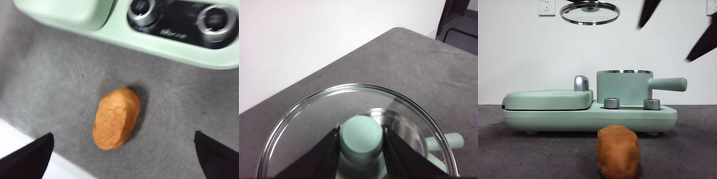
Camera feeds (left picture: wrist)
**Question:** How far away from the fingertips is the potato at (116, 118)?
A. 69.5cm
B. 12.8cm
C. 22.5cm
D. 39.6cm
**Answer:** B. 12.8cm

